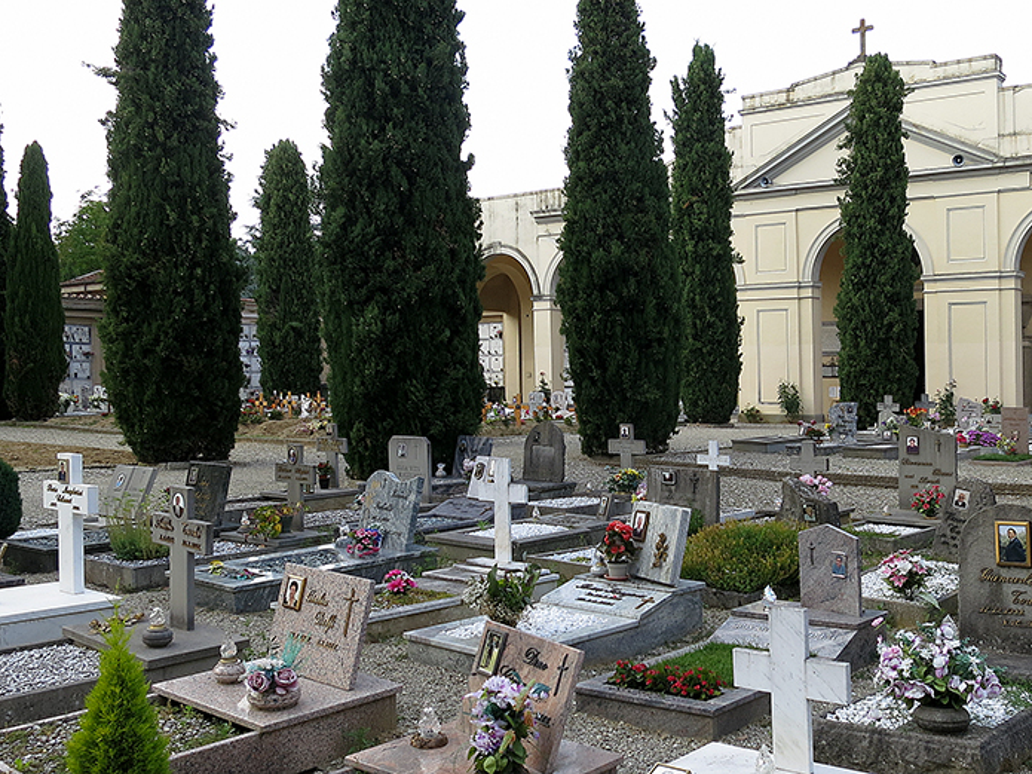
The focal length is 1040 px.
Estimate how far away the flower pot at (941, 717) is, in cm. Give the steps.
Endpoints: (912, 716), (971, 719)
Actual size ≈ 24.8 cm
Apparent size = √((971 - 912)² + (719 - 716)²) = 59 px
Distance = focal length · actual size / apparent size = 1040 · 24.8 / 59 = 437.2 cm
